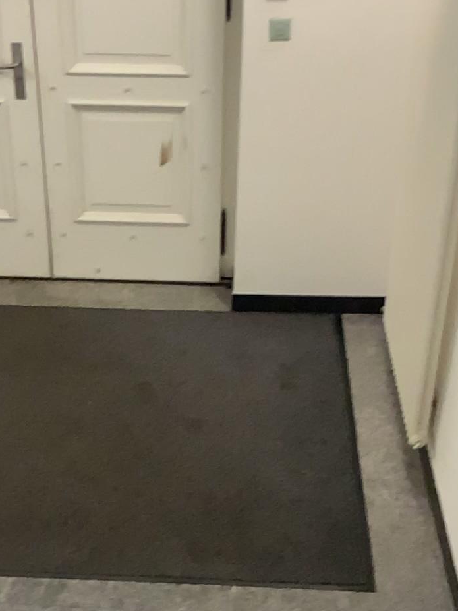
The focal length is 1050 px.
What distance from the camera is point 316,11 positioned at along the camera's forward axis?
4.49 meters

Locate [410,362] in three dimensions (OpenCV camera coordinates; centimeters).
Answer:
(68, 22, 398)

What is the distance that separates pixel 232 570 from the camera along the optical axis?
3334mm

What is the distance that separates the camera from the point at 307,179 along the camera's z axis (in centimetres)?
481

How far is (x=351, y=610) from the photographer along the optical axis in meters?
3.18

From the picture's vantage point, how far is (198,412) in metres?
4.19

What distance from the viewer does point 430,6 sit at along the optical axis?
13.0 feet

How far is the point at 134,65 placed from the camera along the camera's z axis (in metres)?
4.91

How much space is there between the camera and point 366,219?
493cm

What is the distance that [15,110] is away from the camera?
16.3 ft

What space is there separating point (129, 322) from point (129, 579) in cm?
180

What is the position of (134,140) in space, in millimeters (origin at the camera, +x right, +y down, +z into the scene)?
(-449, -773, 5028)

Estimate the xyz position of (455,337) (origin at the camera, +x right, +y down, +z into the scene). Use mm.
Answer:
(745, 109, 3505)
